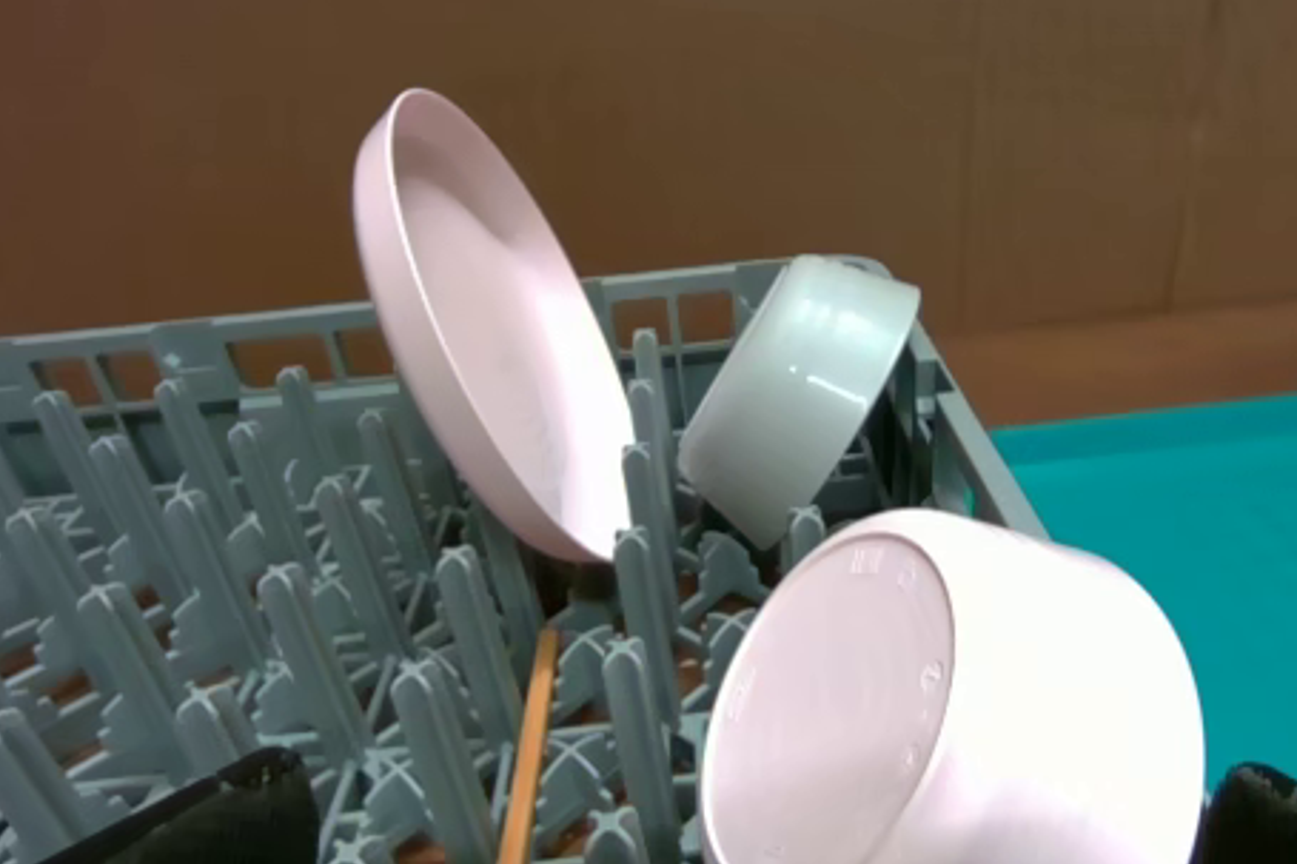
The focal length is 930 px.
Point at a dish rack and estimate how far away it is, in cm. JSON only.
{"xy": [44, 680], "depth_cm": 35.2}
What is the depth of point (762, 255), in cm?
58.6
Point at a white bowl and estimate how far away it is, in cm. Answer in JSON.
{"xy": [950, 771], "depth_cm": 15.8}
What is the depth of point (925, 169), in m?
0.567
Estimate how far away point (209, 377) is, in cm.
44.8
